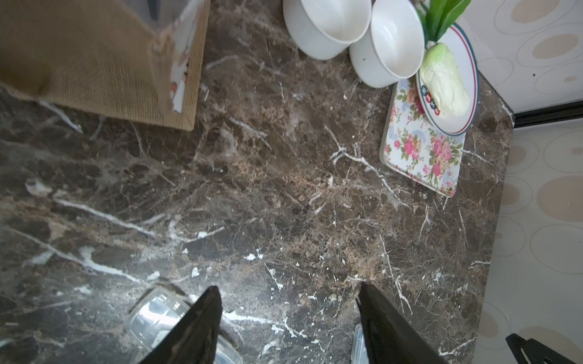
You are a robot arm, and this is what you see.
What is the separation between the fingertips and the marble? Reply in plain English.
approx 19.0 cm
